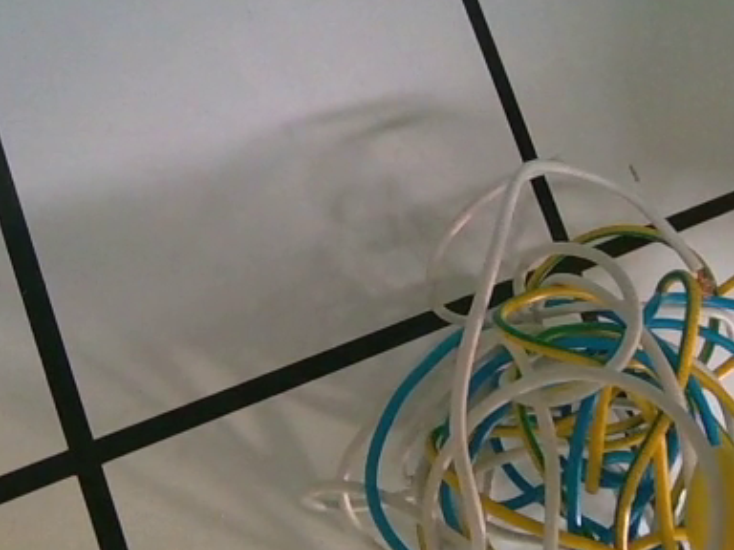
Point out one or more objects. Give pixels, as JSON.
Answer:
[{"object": "cables", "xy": [585, 445]}]

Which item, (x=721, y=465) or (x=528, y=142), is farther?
(x=528, y=142)

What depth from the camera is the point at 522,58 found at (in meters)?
0.161

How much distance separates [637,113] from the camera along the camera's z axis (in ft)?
0.563

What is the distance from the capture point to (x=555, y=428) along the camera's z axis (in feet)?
0.428

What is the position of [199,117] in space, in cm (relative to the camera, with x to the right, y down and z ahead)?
(-3.0, -2.8, 13.1)

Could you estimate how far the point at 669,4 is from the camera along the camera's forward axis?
7.09 inches

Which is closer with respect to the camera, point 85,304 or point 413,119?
point 85,304

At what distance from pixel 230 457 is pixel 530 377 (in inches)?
1.98

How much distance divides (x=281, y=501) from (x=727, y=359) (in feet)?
0.332

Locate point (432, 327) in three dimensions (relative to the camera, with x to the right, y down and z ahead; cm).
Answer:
(1.2, 1.0, 14.5)

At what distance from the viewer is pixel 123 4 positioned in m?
0.128

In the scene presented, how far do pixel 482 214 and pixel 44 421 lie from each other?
0.089 meters

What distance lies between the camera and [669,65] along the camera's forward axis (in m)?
0.178

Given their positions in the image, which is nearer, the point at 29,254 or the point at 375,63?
the point at 29,254

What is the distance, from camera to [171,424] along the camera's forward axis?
0.406 feet

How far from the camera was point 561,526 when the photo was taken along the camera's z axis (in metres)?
0.131
